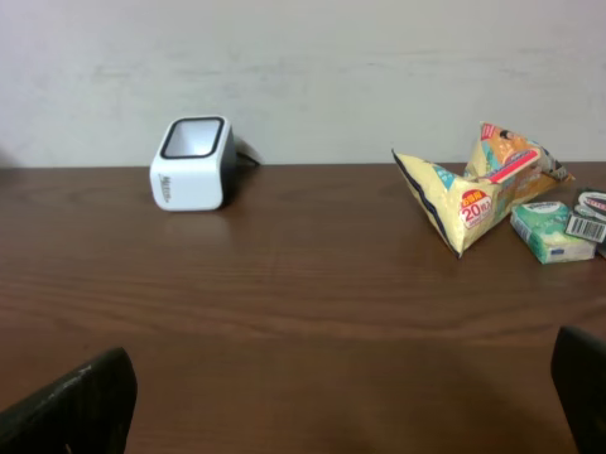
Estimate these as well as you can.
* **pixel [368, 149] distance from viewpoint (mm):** 587
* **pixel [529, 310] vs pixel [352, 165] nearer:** pixel [529, 310]
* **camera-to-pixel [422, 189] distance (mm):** 421
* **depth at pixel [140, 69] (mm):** 585
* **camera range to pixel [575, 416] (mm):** 82
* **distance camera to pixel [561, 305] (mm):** 328
